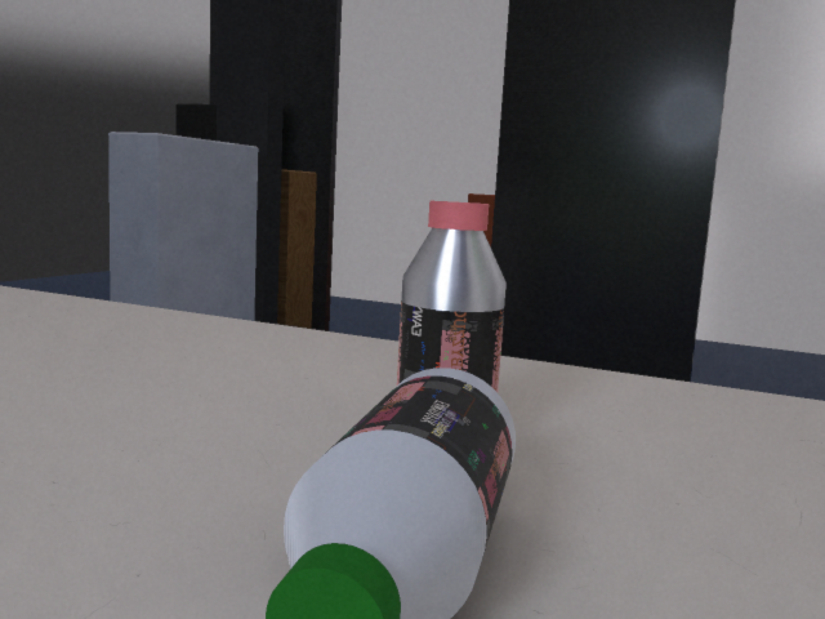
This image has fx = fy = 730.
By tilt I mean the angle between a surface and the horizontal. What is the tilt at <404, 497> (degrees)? 38
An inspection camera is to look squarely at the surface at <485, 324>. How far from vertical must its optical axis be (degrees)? 90
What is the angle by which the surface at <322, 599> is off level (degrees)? 90
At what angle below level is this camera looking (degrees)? 9
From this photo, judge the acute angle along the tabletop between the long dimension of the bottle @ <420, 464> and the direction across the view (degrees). 76
